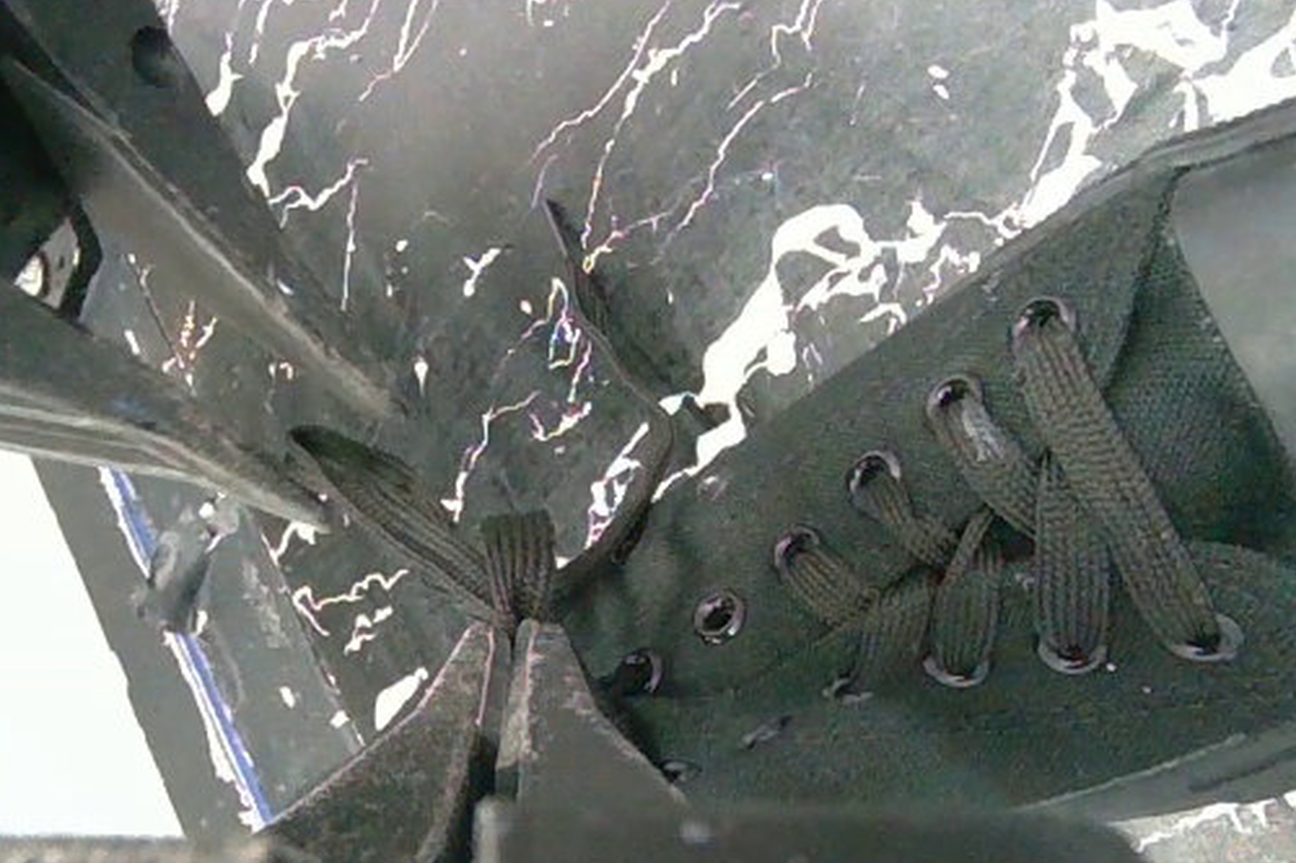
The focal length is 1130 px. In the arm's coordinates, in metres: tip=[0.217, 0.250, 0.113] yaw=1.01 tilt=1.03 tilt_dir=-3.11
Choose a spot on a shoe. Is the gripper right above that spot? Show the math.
Shoe: at (1214, 509)
Going straight down, the gripper lands at: (710, 605)
Gap right in the picture ≈ 0.070 m
Gap up in the picture ≈ 0.018 m
Picture right, in the arm's axes = (cos(yaw), sin(yaw)) = (cos(1.01), sin(1.01)) = (0.532, 0.847)
Picture up, in the arm's axes = (-sin(yaw), cos(yaw)) = (-0.847, 0.532)
Move = gap right × picture right + gap up × picture up = 0.070 × (0.532, 0.847) + 0.018 × (-0.847, 0.532) = (0.022, 0.069) m
Target = tip + move = (0.217, 0.250) + (0.022, 0.069) = (0.239, 0.319) m
Length of the move = √(0.022² + 0.069²) = 0.072 m
Lined up (within 0.02 m)? 0.072 ≥ 0.02, so no
